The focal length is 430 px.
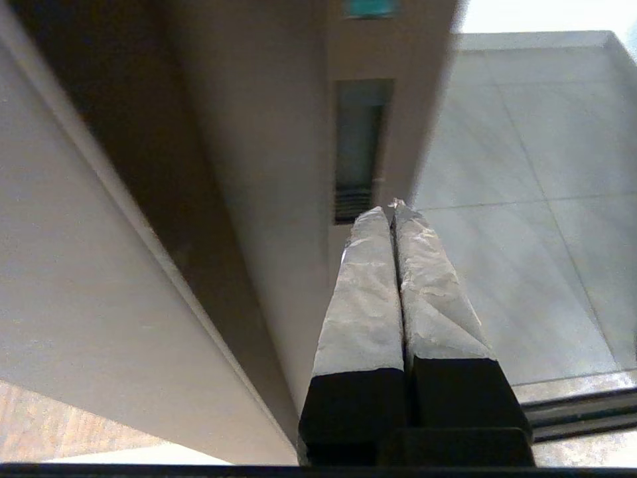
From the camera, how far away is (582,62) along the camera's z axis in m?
1.794

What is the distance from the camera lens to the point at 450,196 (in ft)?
4.938

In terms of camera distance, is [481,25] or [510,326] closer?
[510,326]

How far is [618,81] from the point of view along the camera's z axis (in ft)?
5.682

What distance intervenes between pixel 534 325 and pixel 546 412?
0.263 m

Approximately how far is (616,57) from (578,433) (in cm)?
162.2

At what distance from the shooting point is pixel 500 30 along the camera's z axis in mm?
1874

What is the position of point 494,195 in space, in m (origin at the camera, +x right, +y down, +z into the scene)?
(0.631, -0.156, 1.502)

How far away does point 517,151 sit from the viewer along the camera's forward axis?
1588 mm

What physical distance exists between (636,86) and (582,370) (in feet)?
4.191

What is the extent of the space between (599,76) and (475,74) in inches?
21.33

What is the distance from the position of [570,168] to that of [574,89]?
42.9 centimetres

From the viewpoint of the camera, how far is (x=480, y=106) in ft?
5.553

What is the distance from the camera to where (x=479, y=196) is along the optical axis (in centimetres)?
150.4

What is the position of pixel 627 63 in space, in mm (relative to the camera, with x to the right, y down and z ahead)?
(1352, -770, 1777)

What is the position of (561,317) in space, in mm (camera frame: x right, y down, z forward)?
(763, 244, 1286)

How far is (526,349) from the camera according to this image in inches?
49.02

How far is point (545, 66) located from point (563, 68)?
0.078m

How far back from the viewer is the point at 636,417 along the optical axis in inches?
42.37

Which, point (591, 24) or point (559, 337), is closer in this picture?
point (559, 337)
